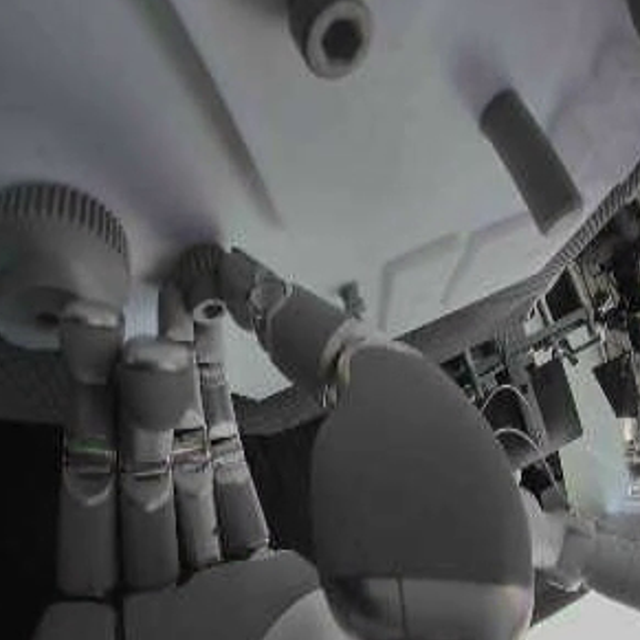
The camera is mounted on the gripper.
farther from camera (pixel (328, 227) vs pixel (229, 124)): pixel (328, 227)
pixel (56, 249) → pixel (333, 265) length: 12.7 centimeters
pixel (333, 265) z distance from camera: 16.1 centimeters
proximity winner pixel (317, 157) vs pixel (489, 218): pixel (317, 157)
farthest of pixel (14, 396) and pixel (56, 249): pixel (14, 396)
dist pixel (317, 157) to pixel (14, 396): 21.5 centimeters
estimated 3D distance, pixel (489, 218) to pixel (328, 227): 11.5 centimeters
